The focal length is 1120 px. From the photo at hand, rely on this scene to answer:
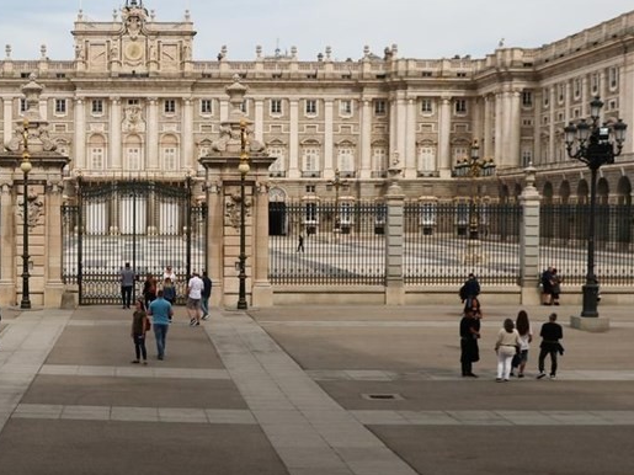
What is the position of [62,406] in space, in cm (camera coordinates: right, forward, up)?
(-382, 1644, -254)

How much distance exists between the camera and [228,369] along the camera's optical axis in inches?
832

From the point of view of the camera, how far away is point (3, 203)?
3309 centimetres

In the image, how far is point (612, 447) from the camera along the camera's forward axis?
47.7 ft

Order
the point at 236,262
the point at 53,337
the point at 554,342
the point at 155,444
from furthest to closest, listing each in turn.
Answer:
1. the point at 236,262
2. the point at 53,337
3. the point at 554,342
4. the point at 155,444

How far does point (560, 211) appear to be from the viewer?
39.2m

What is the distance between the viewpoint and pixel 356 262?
54681mm

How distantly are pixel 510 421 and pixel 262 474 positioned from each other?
196 inches

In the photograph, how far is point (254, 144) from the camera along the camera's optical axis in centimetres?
3500

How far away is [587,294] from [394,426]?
15353mm

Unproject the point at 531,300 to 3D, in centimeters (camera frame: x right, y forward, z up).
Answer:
(697, 3738, -210)

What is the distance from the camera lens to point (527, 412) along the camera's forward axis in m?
17.0

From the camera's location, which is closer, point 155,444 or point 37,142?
point 155,444

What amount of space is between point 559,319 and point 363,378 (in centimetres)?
1388

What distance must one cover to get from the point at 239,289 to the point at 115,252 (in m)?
34.7

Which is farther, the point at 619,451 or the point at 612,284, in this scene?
the point at 612,284

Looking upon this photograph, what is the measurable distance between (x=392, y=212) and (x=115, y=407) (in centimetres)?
2084

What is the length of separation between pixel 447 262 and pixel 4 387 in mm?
40522

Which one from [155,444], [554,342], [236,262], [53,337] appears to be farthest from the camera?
[236,262]

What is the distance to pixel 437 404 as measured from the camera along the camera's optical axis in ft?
57.8

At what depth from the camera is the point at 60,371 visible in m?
20.2

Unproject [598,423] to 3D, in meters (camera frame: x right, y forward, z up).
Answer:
(3.96, 16.13, -2.64)

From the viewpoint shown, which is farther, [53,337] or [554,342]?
[53,337]
